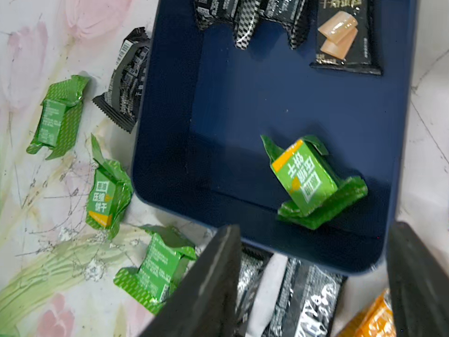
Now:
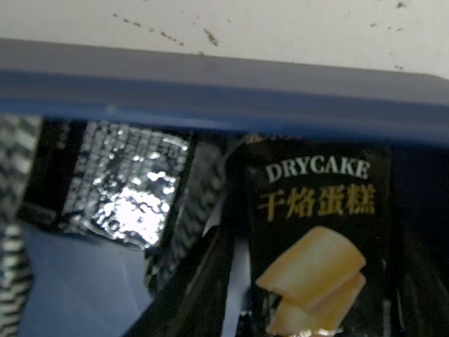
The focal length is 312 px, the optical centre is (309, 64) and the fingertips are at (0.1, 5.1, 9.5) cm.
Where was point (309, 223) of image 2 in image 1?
[338, 9]
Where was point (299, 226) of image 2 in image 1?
[334, 10]
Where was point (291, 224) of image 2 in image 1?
[331, 9]
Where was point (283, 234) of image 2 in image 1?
[329, 13]
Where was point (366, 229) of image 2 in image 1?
[357, 11]
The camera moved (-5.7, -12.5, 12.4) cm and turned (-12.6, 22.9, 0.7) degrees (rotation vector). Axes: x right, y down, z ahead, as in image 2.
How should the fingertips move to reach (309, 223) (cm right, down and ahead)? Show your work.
In image 1: (338, 9)
Lens distortion: small, but non-square pixels can throw off triangulation
Depth by eye ~ 7.6 cm
Right of the camera ~ 0.0 cm
Down from the camera ~ 3.6 cm
Offset = (right, down, depth) - fingertips = (0.0, 3.6, 7.6) - (0.1, 5.1, 9.5) = (-0.1, -1.5, -1.9) cm
If I closed now, would that point be between the fingertips? no
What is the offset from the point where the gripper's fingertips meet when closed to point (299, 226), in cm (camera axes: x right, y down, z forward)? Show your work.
In image 1: (334, 10)
Lens distortion: small
Without the rotation = (334, 10) rotated by (12.6, -22.9, -0.7) degrees = (201, -70)
Parallax in y = -70 - 226 = -296 px
Pixels from centre = -70 - 64 = -134 px
Depth = (focal length * move down - pixels from centre * move ahead) / parallax = (312 * (-12.5) - (-134) * 12.4) / (-296) = (-3900 - (-1661.6)) / (-296) = -2238.4 / (-296) = 7.6 cm
Right of the camera ~ -0.2 cm
Down from the camera ~ 3.7 cm
Offset = (right, down, depth) - fingertips = (-0.2, 3.7, 7.6) - (0.1, 5.1, 9.5) = (-0.3, -1.4, -1.9) cm
If I closed now, would that point be between the fingertips? no
